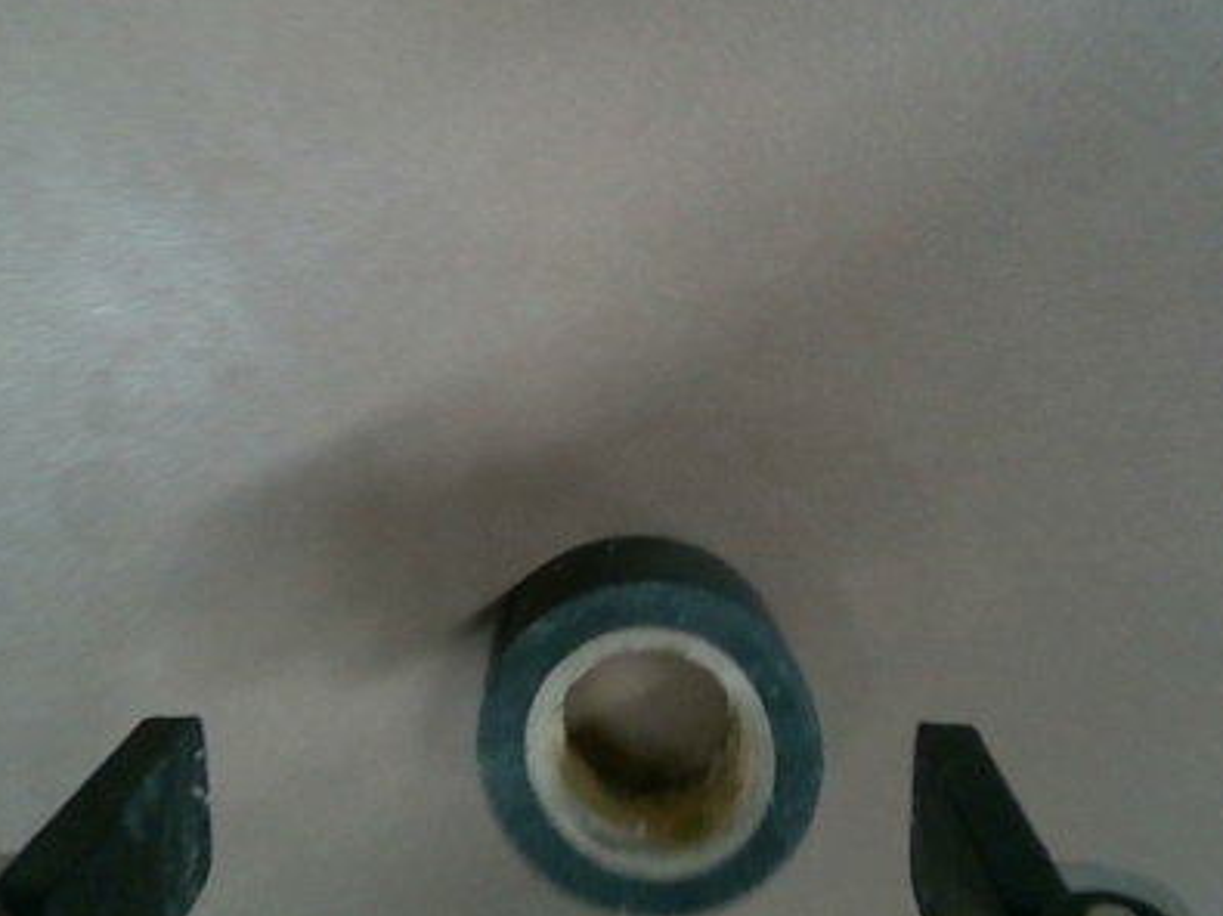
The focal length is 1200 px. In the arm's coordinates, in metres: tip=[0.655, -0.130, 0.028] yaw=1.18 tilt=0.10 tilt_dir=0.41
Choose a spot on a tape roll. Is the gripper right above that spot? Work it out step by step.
Tape roll: pixel (654, 728)
Where the gripper would land: (559, 757)
Error right in the picture ≈ 0.015 m
Error up in the picture ≈ -0.005 m, after correcting for the viewing angle (in raw pixels, the point is above the landing spot)
Picture right, in the arm's axes = (cos(yaw), sin(yaw)) = (cos(1.18), sin(1.18)) = (0.381, 0.925)
Picture up, in the arm's axes = (-sin(yaw), cos(yaw)) = (-0.925, 0.381)
Move = error right × picture right + error up × picture up = 0.015 × (0.381, 0.925) + (-0.005) × (-0.925, 0.381) = (0.010, 0.012) m
New position = tip + move = (0.655, -0.130) + (0.010, 0.012) = (0.665, -0.118) m
Length of the move = √(0.010² + 0.012²) = 0.016 m
Lined up (within 0.02 m)? 0.016 < 0.02, so yes
